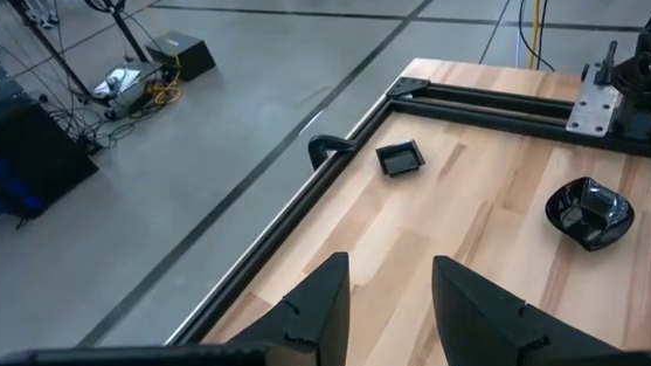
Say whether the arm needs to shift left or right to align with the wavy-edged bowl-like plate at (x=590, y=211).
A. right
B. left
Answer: A
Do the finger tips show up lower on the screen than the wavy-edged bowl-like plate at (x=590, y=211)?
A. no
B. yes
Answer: B
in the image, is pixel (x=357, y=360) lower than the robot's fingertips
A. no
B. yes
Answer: B
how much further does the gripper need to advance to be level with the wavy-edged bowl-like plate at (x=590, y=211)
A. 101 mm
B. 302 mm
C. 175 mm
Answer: B
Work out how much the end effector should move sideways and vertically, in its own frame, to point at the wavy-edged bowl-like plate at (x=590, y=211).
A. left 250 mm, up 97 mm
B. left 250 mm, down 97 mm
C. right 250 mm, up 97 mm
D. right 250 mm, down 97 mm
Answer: D
